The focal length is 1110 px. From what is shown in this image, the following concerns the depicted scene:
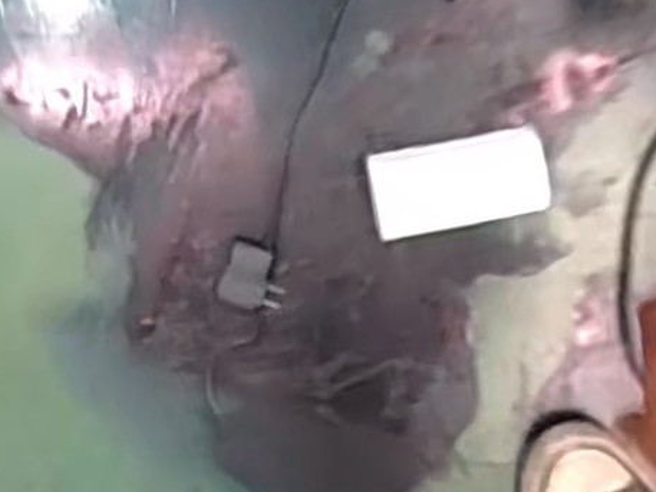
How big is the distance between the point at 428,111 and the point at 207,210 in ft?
0.63

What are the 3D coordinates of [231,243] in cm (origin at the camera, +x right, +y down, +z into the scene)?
(-7.8, -0.2, 89.5)

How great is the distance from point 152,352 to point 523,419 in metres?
0.31

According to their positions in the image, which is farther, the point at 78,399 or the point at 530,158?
the point at 78,399

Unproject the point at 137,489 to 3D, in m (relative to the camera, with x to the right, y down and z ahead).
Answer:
(-0.167, 0.214, 0.955)

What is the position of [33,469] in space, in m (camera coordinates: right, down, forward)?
(-0.260, 0.198, 0.960)

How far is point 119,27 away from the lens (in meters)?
0.87

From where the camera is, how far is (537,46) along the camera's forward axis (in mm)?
880

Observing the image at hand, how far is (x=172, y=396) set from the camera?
3.075 ft

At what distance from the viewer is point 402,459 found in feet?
3.03

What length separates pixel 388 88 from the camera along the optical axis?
0.88 meters

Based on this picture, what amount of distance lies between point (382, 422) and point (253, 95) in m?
0.29

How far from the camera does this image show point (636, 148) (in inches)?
35.56

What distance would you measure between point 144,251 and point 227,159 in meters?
0.10

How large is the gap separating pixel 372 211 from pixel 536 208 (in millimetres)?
127

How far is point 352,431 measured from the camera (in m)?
0.91

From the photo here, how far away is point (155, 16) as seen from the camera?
868mm

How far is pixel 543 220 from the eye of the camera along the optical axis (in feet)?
2.95

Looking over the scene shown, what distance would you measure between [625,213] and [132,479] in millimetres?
471
